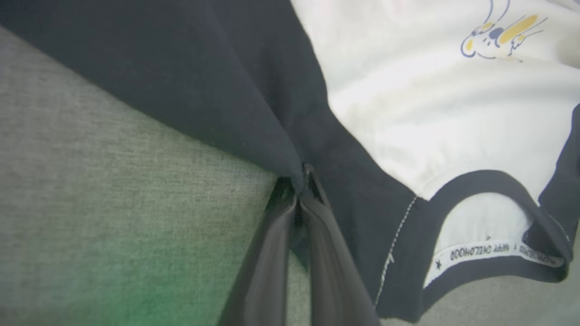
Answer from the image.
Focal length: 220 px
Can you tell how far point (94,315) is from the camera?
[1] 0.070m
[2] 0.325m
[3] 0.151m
1
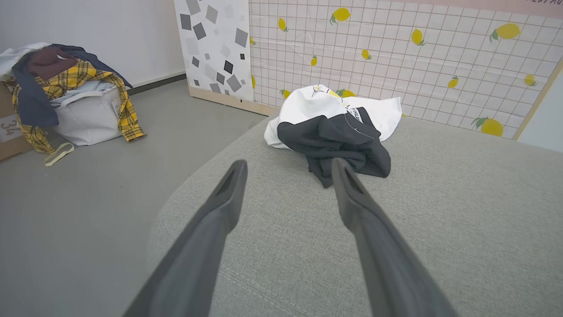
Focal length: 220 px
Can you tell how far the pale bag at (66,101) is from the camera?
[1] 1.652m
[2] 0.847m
2
